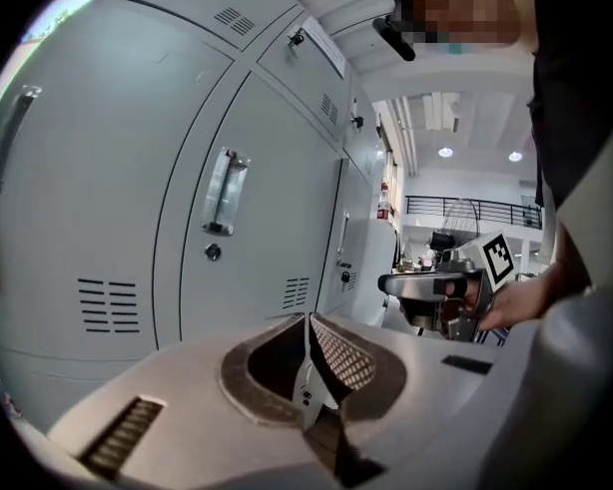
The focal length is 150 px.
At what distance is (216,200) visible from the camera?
16.4cm

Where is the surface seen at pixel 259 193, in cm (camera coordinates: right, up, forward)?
(-6.9, 7.6, 20.9)

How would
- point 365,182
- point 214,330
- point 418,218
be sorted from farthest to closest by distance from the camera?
1. point 418,218
2. point 365,182
3. point 214,330

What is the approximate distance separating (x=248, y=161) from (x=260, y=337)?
0.21 metres

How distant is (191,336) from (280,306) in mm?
158

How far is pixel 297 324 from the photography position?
0.09 meters

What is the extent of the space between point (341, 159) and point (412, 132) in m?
4.51

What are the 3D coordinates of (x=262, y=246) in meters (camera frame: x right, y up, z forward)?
(-0.068, -0.003, 0.227)

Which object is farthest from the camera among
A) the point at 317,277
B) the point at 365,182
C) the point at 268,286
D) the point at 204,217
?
the point at 365,182

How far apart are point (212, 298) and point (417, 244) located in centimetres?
547.6

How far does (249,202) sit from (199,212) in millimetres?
69

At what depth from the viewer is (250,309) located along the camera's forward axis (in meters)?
0.22

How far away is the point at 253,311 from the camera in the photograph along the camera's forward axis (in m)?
0.23

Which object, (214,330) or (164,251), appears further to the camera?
(214,330)

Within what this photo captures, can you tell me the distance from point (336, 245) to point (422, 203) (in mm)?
5374

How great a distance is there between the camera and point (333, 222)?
14.63 inches

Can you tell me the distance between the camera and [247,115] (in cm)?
16.7

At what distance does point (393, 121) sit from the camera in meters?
2.59

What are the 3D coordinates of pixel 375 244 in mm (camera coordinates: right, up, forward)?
(295, 4, 608)

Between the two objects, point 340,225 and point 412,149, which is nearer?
point 340,225

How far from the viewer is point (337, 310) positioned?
470mm

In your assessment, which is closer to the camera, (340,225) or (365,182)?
(340,225)

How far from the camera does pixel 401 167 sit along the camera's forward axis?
386.6 cm
